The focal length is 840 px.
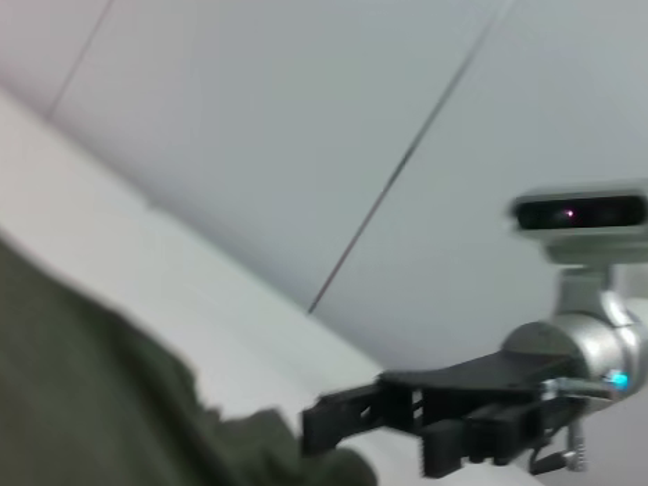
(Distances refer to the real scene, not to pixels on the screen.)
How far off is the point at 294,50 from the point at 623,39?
333 millimetres

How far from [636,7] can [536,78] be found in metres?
0.112

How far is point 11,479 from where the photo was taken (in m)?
0.385

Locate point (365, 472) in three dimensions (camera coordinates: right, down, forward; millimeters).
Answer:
(27, 147, 545)

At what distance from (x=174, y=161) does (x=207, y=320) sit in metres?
0.290

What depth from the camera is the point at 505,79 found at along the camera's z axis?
83.9 cm

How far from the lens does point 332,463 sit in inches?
21.48

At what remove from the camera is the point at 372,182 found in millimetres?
883

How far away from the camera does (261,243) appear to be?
36.28 inches

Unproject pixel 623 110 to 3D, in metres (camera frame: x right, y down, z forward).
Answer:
(0.289, -0.128, 0.809)

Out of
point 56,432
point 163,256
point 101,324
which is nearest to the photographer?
point 56,432

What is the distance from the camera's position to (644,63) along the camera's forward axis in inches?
31.59

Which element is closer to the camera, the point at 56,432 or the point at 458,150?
the point at 56,432

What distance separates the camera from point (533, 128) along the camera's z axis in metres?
0.834

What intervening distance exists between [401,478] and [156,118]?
1.657 ft

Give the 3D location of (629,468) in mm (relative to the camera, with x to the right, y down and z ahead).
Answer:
(294, 217, 818)

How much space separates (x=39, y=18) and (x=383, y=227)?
0.466 metres

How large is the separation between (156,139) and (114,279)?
1.013 ft

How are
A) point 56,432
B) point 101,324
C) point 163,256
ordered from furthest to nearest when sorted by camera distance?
point 163,256 → point 101,324 → point 56,432

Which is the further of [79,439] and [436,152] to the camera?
[436,152]

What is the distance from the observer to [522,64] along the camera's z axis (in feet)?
2.737

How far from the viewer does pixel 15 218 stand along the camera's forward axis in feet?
2.227

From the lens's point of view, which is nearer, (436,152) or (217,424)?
(217,424)
